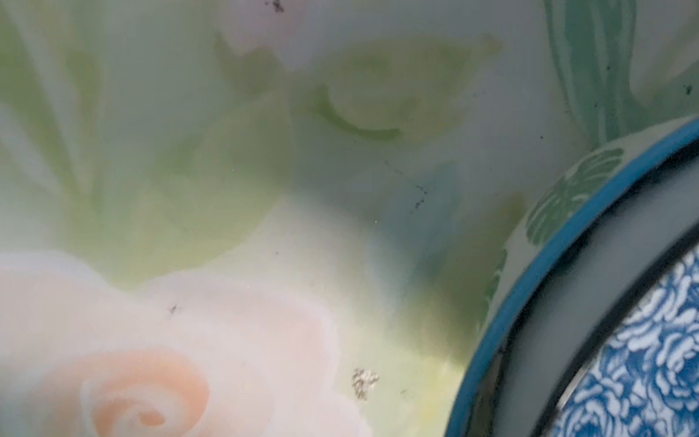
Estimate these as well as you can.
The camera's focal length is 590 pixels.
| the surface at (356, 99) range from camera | 12.7 cm. |
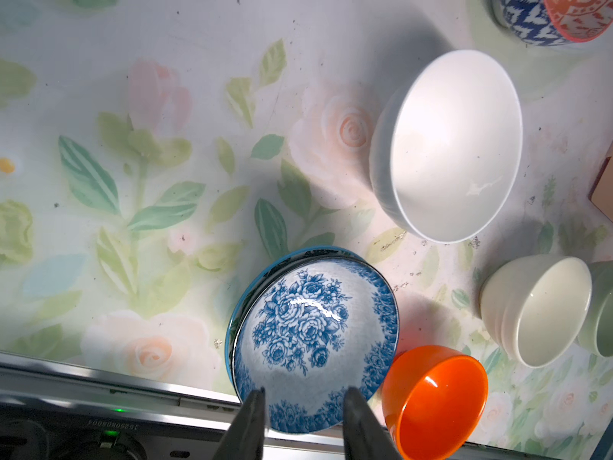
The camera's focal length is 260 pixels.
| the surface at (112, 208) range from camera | 17.3 cm. |
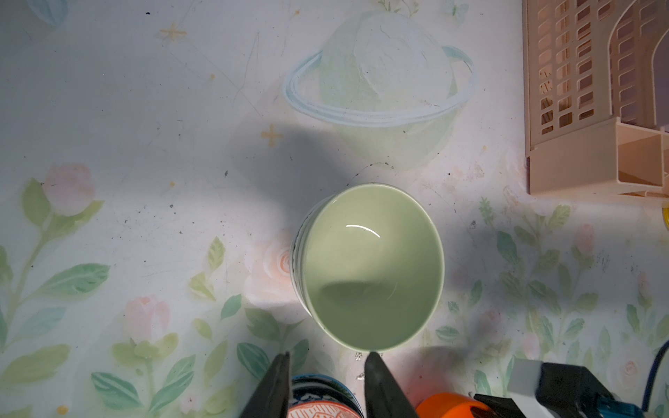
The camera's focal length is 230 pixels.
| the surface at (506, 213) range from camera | 33.8 cm. |
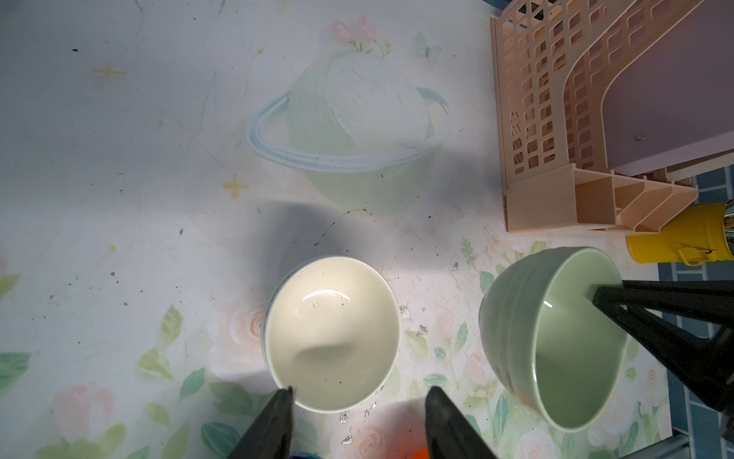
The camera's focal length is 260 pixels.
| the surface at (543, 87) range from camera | 34.0 cm. |
